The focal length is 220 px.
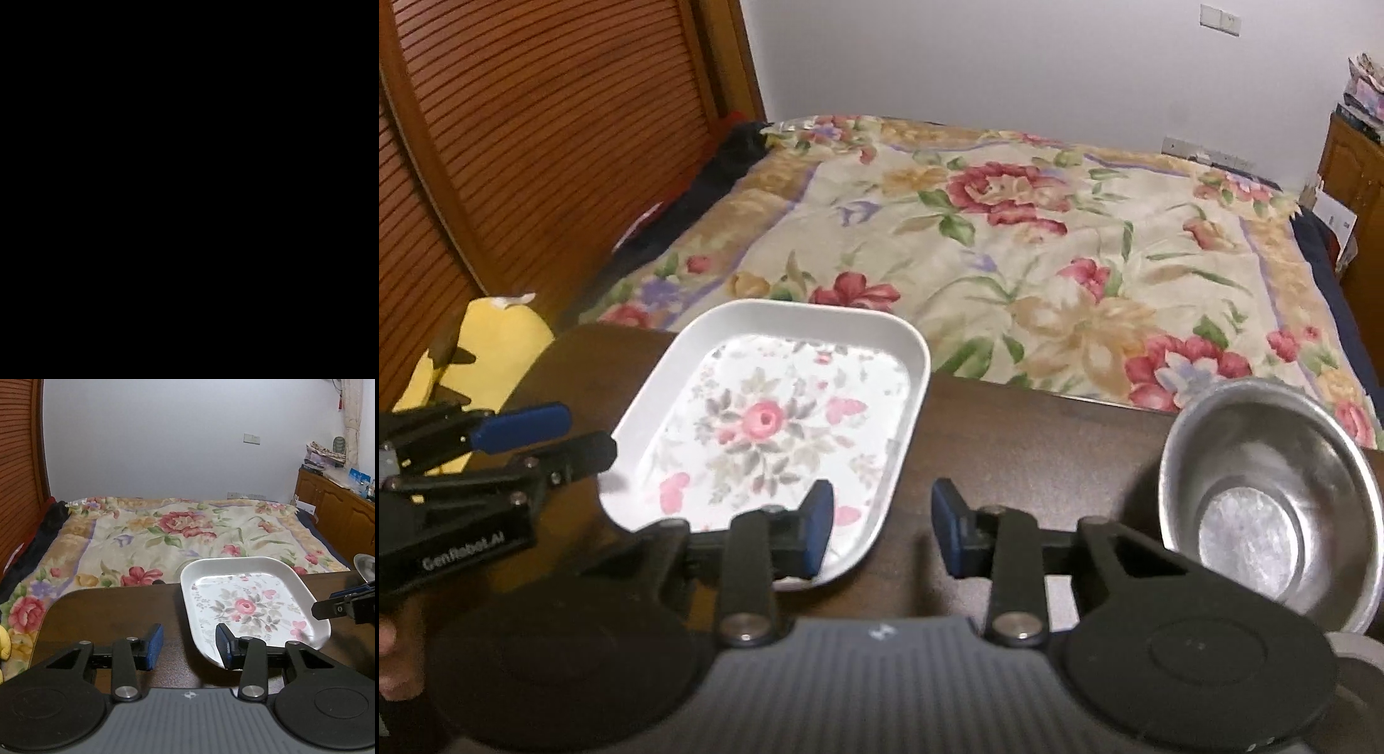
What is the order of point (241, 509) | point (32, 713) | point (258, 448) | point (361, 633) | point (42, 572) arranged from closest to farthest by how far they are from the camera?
point (32, 713) < point (361, 633) < point (42, 572) < point (241, 509) < point (258, 448)

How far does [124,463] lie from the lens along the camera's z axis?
1653 mm

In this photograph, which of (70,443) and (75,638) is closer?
(75,638)

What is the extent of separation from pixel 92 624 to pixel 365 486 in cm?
188.0

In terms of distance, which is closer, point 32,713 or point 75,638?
point 32,713

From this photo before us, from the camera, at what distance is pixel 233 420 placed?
153.8 cm

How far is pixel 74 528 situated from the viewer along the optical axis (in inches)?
32.99

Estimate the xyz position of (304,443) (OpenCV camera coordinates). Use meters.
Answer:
(1.153, -1.255, 1.673)

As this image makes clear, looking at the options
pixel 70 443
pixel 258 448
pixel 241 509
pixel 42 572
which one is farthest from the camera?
pixel 258 448

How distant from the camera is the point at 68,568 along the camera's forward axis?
0.64 meters

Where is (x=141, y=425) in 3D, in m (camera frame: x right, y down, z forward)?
(-0.387, -1.173, 1.473)

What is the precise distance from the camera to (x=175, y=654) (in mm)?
178

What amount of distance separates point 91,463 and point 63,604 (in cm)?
181.5

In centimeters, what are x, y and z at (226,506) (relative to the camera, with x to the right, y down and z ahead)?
(22.2, -35.1, 120.2)

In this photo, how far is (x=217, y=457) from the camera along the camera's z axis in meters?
1.74

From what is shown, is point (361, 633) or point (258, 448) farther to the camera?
point (258, 448)

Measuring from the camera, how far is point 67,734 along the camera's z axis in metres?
0.04

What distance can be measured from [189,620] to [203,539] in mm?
717

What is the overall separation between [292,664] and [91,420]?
2.00m

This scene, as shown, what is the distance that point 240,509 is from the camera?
117.8cm

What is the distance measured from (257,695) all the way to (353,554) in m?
1.73

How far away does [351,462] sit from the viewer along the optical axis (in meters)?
1.38

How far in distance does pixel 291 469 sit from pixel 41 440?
2100 mm
